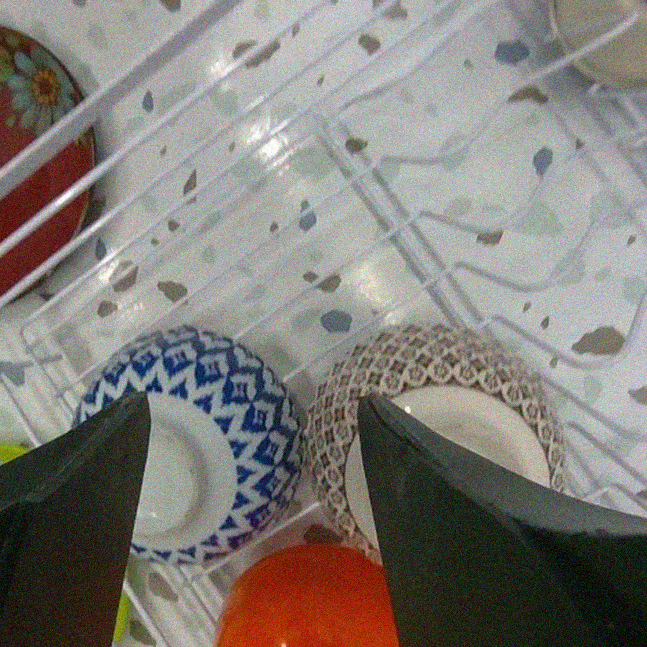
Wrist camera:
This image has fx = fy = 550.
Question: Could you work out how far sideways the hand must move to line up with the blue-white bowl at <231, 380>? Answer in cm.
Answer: left: 0.9 cm

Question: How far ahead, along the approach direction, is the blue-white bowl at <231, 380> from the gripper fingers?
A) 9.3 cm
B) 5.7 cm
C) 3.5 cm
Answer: B

